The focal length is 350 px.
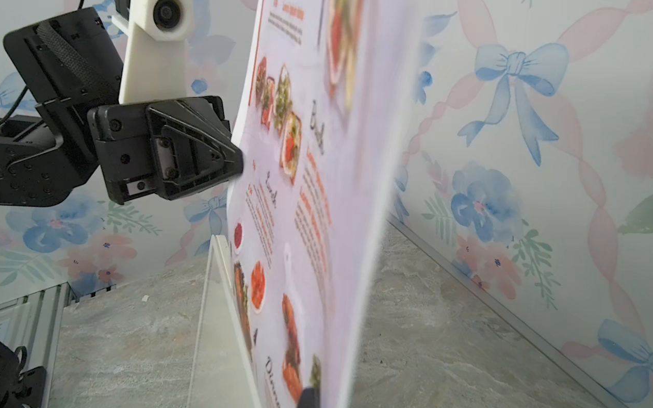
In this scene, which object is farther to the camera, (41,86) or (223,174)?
(41,86)

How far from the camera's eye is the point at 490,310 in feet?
2.017

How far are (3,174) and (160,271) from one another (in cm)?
50.5

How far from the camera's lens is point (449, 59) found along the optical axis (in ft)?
1.977

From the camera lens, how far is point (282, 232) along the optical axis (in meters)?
0.146

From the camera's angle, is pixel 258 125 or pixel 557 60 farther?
pixel 557 60

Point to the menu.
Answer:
(340,169)

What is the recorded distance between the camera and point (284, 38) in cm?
16.4

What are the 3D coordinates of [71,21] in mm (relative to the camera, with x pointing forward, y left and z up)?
(260, 188, 126)

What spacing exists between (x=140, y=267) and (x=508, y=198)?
2.584ft

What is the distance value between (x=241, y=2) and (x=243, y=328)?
2.178ft

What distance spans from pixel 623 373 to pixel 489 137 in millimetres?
372

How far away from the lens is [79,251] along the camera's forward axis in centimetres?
73.4

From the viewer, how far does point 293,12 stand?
152 mm

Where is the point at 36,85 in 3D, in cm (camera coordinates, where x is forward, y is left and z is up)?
(26.4, 21.7, 8.3)

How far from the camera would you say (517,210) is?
0.562m

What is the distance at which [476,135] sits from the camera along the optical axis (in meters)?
0.594

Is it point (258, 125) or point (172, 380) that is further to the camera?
point (172, 380)
